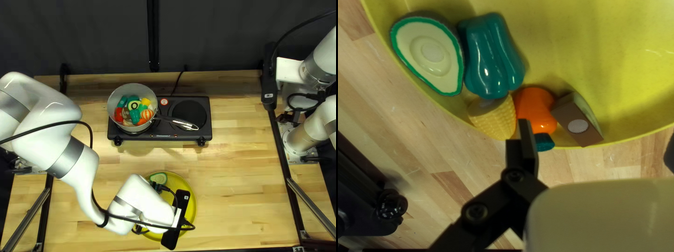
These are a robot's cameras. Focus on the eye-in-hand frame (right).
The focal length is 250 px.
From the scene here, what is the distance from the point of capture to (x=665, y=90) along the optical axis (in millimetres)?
194

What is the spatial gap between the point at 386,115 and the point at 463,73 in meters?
0.122

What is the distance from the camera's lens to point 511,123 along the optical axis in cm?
19.6

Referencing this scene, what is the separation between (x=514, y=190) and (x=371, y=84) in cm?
19.4

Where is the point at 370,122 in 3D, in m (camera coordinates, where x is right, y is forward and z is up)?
(-0.146, 0.263, 0.004)

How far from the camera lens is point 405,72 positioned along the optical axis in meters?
0.180

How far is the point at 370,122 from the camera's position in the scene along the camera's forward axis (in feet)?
0.862

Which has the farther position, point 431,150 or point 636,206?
point 431,150

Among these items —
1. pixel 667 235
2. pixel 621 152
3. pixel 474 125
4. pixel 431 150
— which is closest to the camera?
pixel 667 235

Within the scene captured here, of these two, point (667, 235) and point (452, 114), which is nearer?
point (667, 235)

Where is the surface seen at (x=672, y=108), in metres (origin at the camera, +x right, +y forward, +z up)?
(0.125, 0.190, 0.013)

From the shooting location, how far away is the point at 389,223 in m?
0.312

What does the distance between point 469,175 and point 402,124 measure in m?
0.106

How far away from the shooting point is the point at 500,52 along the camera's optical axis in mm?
171

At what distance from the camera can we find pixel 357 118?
0.262 meters

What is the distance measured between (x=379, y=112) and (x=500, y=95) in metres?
0.142

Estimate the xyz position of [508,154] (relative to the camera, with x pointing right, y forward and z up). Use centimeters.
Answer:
(0.1, 12.3, -1.4)

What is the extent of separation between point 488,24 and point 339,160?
0.216m

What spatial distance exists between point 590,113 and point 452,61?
0.114 m

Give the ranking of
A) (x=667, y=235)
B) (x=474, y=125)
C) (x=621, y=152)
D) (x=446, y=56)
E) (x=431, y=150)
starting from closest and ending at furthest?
1. (x=667, y=235)
2. (x=446, y=56)
3. (x=474, y=125)
4. (x=621, y=152)
5. (x=431, y=150)

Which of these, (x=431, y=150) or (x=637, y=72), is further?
(x=431, y=150)

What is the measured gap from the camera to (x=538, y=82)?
20.2cm

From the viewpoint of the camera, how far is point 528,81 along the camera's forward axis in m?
0.203
